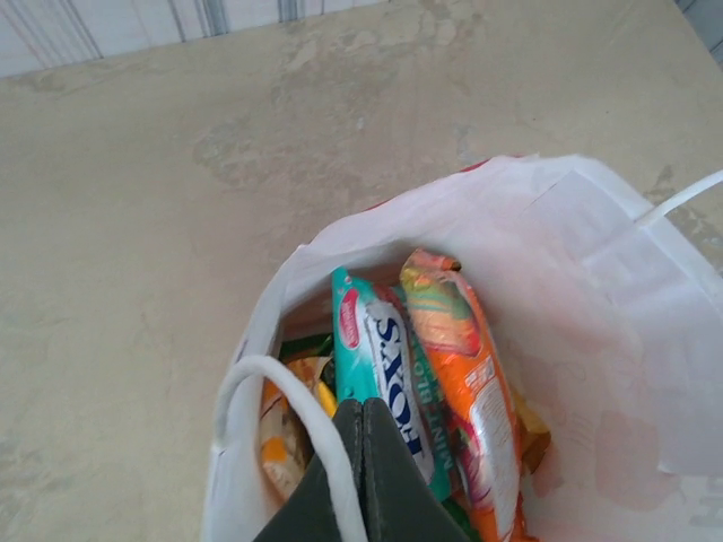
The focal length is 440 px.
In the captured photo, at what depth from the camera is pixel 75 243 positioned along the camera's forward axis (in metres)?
0.406

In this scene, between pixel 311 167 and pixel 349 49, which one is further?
pixel 349 49

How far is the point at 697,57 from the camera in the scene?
56.2 centimetres

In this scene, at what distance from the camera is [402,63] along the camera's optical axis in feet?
1.663

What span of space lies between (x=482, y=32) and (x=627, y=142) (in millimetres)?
217

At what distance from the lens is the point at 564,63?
21.01 inches

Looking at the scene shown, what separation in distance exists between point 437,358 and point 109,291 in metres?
0.322

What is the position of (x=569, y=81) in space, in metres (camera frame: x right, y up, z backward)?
(0.257, 0.225, -0.526)

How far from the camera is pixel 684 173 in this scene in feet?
1.654

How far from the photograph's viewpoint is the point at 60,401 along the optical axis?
0.365 m

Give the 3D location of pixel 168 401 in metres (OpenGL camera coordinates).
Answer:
(-0.161, -0.114, -0.375)

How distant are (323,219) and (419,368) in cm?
24.0

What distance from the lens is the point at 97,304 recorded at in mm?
392

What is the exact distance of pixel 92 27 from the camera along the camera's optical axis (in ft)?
1.424

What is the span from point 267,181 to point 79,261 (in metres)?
0.189

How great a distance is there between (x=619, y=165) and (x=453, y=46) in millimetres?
237

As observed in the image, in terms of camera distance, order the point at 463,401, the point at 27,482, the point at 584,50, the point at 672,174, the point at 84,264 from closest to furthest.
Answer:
the point at 463,401, the point at 27,482, the point at 84,264, the point at 672,174, the point at 584,50

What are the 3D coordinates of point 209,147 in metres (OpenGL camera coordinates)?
(-0.151, 0.124, -0.450)

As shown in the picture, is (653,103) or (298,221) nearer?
(298,221)

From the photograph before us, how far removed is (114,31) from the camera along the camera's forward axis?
446mm

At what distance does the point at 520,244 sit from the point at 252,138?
32.3 cm

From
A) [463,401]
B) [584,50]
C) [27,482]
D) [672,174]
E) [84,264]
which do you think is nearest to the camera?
[463,401]

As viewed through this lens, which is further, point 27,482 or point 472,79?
point 472,79
